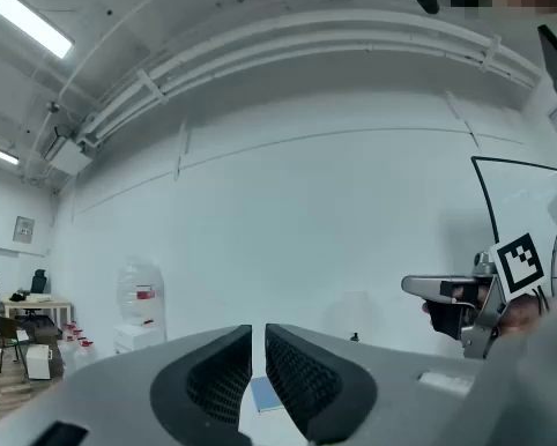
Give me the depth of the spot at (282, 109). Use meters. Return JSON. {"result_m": 1.37}
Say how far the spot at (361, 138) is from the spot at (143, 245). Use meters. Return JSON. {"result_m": 1.94}
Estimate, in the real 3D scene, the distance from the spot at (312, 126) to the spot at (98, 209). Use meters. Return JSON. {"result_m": 2.70}
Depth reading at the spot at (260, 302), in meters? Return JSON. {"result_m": 0.96}
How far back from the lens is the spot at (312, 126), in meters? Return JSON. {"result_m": 1.24}
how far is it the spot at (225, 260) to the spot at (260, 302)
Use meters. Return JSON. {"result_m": 0.35}
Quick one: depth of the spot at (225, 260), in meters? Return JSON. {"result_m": 1.07}
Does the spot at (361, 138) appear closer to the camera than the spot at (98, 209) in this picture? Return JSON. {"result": true}
